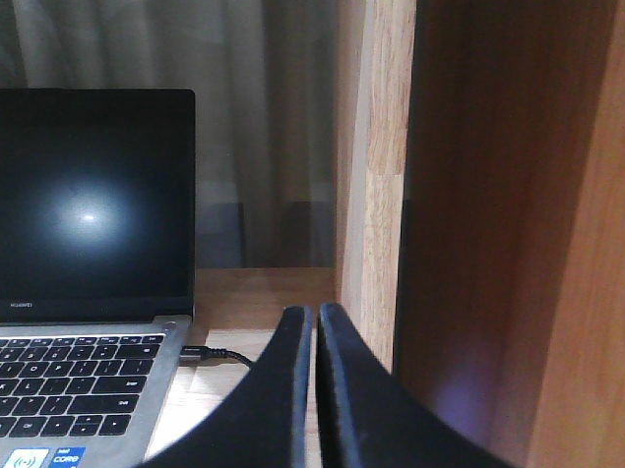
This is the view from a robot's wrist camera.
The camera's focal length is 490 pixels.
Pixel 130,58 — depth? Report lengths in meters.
Depth: 0.549 m.
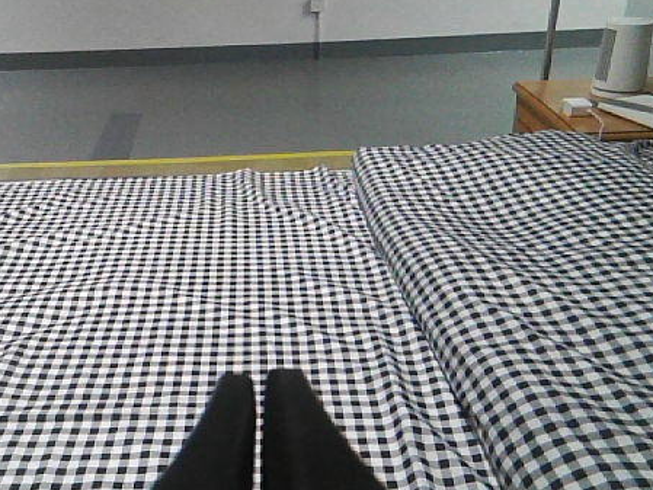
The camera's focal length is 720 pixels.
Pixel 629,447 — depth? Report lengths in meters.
Depth: 0.677 m.
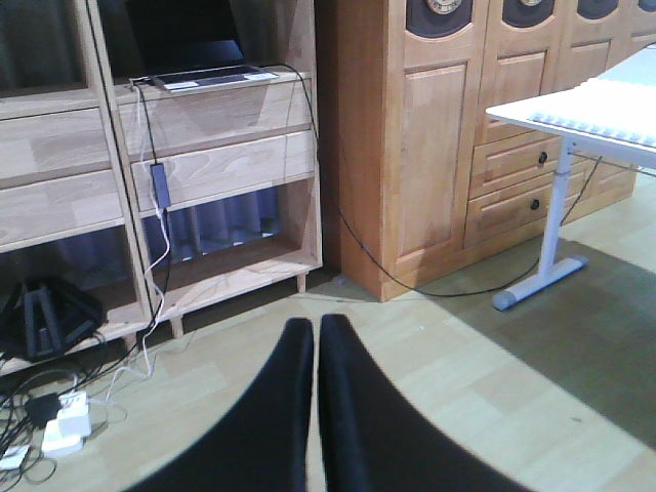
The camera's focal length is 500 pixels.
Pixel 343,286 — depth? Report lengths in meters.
Depth: 1.857 m.
